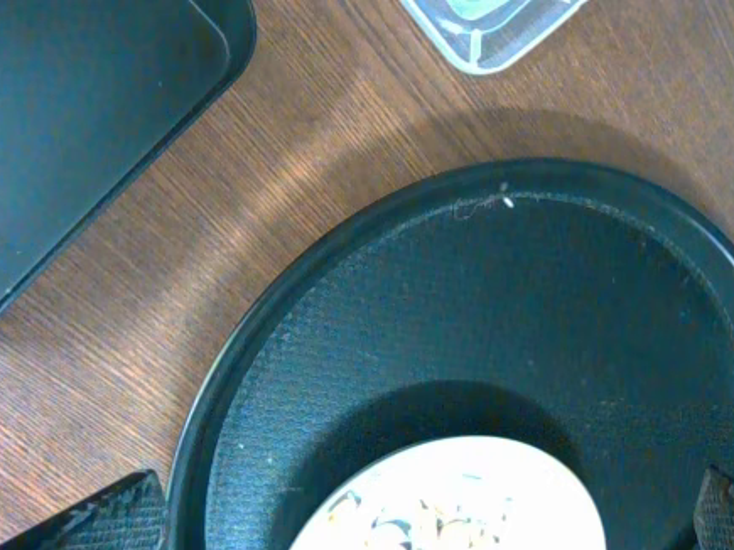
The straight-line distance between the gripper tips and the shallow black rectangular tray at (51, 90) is 9 inches.
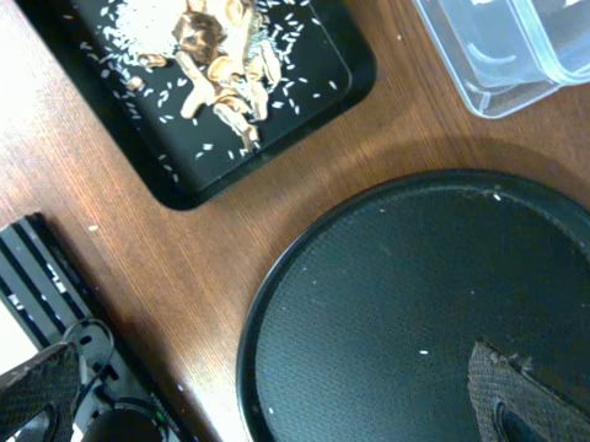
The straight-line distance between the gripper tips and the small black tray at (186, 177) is 10 inches.
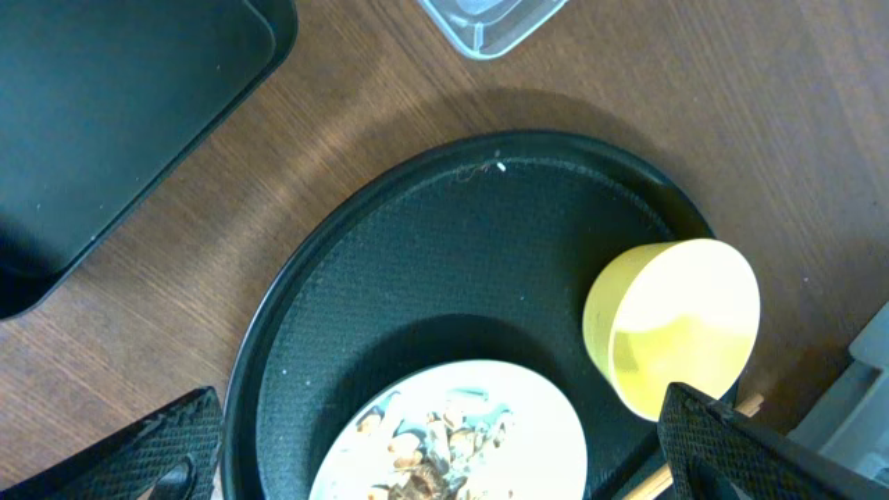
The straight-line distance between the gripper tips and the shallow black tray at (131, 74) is 9 inches.
